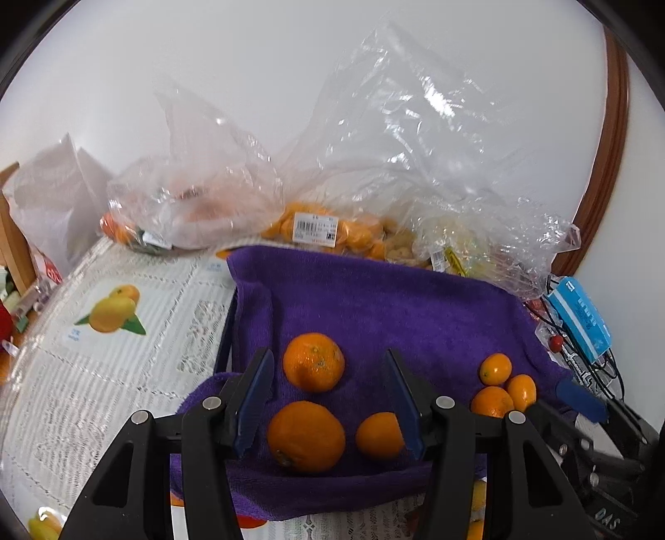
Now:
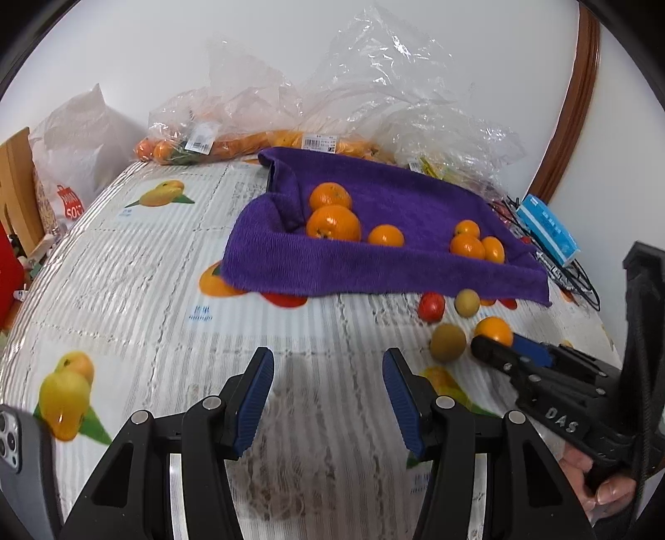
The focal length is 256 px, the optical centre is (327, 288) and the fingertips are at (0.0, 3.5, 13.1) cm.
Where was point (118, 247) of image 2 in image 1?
[66, 392]
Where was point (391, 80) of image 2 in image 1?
[417, 159]
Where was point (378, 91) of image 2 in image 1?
[395, 173]
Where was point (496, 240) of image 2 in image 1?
[528, 376]
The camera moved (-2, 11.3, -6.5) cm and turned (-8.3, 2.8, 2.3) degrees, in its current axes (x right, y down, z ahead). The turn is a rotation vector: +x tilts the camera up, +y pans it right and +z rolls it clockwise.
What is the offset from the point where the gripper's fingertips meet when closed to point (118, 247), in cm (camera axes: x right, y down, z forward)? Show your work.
Same point in image 1: (66, 392)
Lens distortion: too large to triangulate
Estimated depth ≈ 17.4 cm
Right of the camera ≈ -19.2 cm
Down from the camera ≈ -3.8 cm
Offset = (right, down, depth) - fingertips = (-19.2, -3.8, 17.4) - (0.0, 3.5, 13.1) = (-19.2, -7.3, 4.3) cm
Between the fingers? no
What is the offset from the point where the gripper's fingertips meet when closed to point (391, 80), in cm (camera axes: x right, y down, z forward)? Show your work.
Same point in image 1: (417, 159)
Lens distortion: too large to triangulate
Estimated depth ≈ 19.3 cm
Right of the camera ≈ 6.6 cm
Down from the camera ≈ -21.5 cm
Offset = (right, down, depth) - fingertips = (6.6, -21.5, 19.3) - (0.0, 3.5, 13.1) = (6.6, -25.0, 6.2) cm
Between the fingers? no
